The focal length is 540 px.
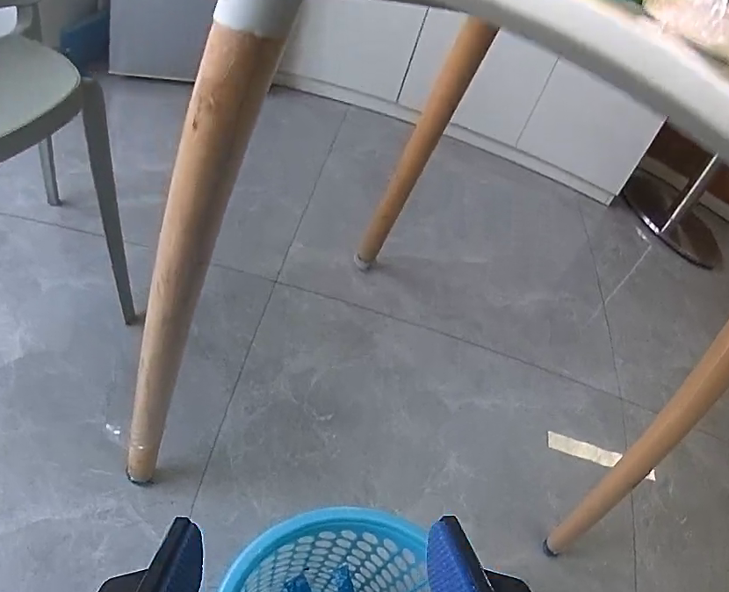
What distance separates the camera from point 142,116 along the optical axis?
136.2cm

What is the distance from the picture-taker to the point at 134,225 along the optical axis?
105.6 centimetres

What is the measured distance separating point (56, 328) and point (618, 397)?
1.15 metres

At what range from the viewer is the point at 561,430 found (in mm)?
980

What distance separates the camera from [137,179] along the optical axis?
1.16 meters

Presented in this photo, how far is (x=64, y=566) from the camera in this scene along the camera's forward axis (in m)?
0.57

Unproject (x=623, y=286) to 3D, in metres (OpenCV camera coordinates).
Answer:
(0.728, -0.052, 1.405)

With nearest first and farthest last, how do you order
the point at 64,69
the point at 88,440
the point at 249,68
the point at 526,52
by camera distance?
the point at 249,68 → the point at 64,69 → the point at 88,440 → the point at 526,52

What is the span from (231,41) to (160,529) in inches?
24.88

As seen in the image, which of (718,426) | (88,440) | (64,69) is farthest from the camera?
(718,426)

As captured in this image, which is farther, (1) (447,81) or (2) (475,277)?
(2) (475,277)

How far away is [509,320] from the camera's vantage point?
115.2 centimetres

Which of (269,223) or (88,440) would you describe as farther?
(269,223)

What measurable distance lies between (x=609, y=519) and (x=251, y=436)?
670 mm

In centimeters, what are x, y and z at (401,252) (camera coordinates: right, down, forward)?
(8.3, -9.8, 120.2)

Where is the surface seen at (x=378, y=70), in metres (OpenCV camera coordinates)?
(0.055, -0.690, 1.548)

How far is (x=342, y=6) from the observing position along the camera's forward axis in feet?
4.62

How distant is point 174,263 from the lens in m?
0.41

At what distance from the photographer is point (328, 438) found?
32.80 inches

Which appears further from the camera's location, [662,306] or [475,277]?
[662,306]

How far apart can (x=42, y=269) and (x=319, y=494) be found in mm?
678

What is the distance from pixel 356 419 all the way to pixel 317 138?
0.88 meters

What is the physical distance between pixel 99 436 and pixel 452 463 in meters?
0.57
